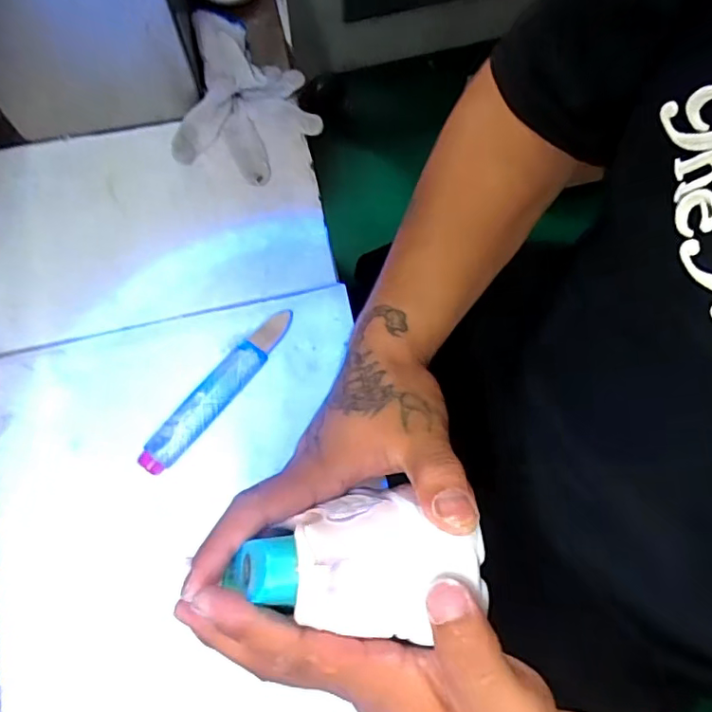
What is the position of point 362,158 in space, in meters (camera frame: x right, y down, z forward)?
(0.015, -0.448, 1.263)

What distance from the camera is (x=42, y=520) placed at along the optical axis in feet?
1.403

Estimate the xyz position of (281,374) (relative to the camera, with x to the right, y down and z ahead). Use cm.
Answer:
(-6.1, 1.5, 45.5)

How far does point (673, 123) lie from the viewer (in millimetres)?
249

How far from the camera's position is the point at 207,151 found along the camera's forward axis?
51.9 cm

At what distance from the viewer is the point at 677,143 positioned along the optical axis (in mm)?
248

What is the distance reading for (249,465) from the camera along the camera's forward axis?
0.442m

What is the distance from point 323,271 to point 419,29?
3.420 feet

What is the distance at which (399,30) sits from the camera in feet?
4.094

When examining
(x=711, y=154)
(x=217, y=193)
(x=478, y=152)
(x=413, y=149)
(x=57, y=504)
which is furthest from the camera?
(x=413, y=149)

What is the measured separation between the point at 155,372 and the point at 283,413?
0.114 m

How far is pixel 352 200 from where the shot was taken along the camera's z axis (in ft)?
3.958

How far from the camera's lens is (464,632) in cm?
21.3

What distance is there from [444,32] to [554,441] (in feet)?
4.068

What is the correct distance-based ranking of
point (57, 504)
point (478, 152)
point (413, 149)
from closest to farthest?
point (478, 152), point (57, 504), point (413, 149)

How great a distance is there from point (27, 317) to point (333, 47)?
1.035m

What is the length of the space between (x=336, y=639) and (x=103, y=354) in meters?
0.321

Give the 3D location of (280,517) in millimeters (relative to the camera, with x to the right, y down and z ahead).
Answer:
(-36, 78, 269)

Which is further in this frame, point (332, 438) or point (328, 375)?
point (328, 375)

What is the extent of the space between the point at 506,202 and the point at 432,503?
0.204 m

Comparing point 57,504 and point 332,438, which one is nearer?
point 332,438

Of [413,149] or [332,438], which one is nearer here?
[332,438]

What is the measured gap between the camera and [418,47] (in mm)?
1337
